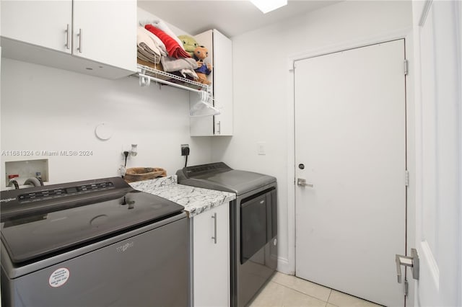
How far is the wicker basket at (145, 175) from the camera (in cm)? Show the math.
Edges: (123, 176), (166, 170)
True span ≈ 35.7 cm
Apparent span = sqrt((166 - 123)^2 + (176 - 170)^2) = 43 px
Focal length ≈ 210 px
Depth = focal length * true span / apparent span = 210 * 35.7 / 43 = 174.3 cm
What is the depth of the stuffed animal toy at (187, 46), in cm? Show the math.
Edges: (178, 35), (193, 55)
True span ≈ 23.0 cm
Apparent span = sqrt((193 - 178)^2 + (55 - 35)^2) = 25 px
Depth = focal length * true span / apparent span = 210 * 23.0 / 25 = 193.2 cm
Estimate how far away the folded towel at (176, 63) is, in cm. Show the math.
Edges: (161, 64), (197, 64)
True span ≈ 29.1 cm
Apparent span = 197 - 161 = 36 px
Depth = focal length * true span / apparent span = 210 * 29.1 / 36 = 169.8 cm
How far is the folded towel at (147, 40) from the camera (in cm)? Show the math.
Edges: (138, 26), (160, 57)
True span ≈ 27.3 cm
Apparent span = sqrt((160 - 138)^2 + (57 - 26)^2) = 38 px
Depth = focal length * true span / apparent span = 210 * 27.3 / 38 = 150.9 cm
